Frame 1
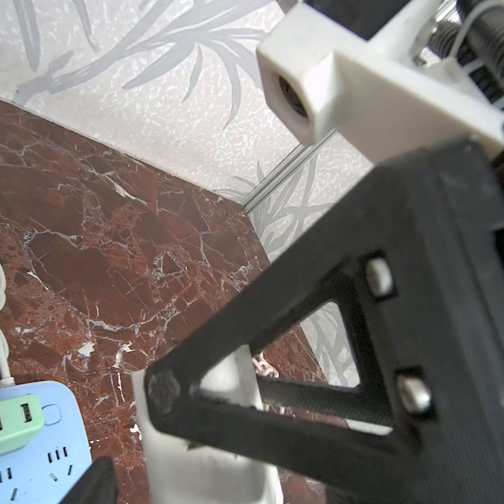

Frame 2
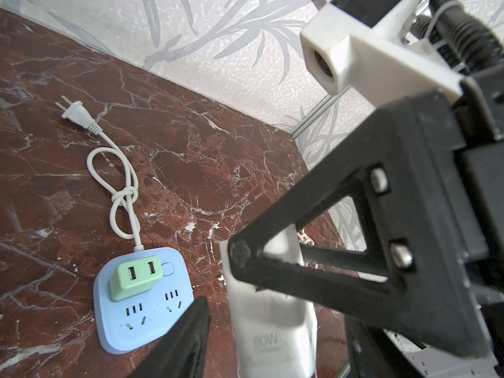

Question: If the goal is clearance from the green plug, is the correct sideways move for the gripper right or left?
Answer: right

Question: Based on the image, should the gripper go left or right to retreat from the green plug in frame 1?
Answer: right

